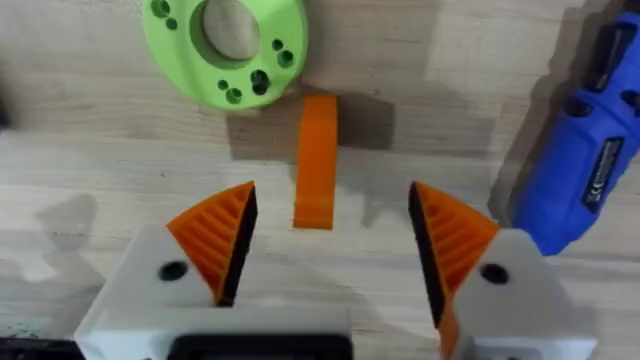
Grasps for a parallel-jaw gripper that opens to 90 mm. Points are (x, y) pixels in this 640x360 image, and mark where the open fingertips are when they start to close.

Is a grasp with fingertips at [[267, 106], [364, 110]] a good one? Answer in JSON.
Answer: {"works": false, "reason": "misses"}

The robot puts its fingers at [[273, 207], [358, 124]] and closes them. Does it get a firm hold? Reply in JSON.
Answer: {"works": true}

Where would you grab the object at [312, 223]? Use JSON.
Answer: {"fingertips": [[277, 163], [355, 165]]}

